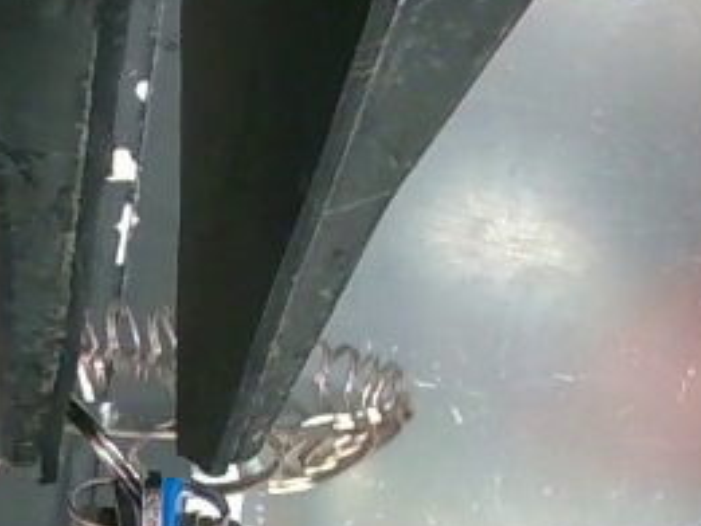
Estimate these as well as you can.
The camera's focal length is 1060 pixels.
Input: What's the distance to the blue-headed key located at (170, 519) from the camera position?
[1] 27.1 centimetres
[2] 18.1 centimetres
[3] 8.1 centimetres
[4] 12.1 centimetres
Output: 4
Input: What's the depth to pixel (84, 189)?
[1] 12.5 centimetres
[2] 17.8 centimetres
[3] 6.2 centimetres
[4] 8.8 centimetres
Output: 4
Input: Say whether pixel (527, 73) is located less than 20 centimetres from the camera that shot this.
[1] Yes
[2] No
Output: 2
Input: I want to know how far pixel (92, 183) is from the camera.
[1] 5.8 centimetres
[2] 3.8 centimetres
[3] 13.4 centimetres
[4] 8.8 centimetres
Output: 4
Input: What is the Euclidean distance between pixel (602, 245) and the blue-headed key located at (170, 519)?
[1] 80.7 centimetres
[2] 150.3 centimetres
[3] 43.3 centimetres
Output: 3
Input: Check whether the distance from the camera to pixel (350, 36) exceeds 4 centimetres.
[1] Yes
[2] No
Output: 1
